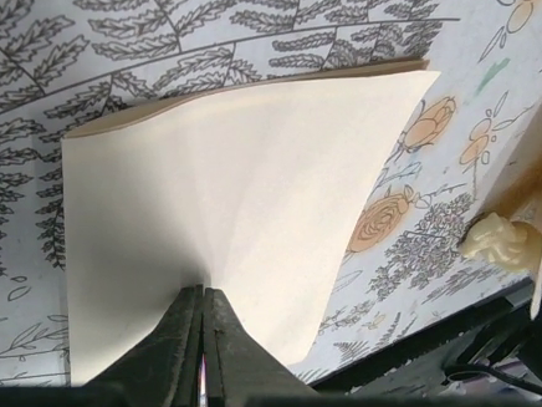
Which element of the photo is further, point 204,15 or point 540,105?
point 540,105

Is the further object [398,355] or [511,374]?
[511,374]

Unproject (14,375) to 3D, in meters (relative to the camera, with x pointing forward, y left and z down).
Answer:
(0.124, 0.064, 0.043)

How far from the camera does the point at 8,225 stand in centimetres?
9.5

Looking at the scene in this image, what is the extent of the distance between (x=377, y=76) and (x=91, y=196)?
0.072m

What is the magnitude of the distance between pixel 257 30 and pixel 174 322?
60 mm

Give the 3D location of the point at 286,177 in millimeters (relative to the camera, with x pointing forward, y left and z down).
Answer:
(136, -3, -6)

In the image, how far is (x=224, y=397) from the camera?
0.238ft

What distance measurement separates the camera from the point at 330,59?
0.390 ft

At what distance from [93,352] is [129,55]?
83 mm

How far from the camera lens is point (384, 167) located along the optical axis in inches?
6.50

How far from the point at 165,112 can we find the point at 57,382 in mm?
85

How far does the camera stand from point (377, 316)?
257mm

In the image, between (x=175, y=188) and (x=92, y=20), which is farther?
(x=175, y=188)

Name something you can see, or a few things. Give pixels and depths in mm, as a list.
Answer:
- letter (228,213): 131 mm

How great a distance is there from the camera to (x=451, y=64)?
0.150m

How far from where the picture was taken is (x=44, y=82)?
0.268 feet

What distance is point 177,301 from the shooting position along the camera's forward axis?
0.420 feet
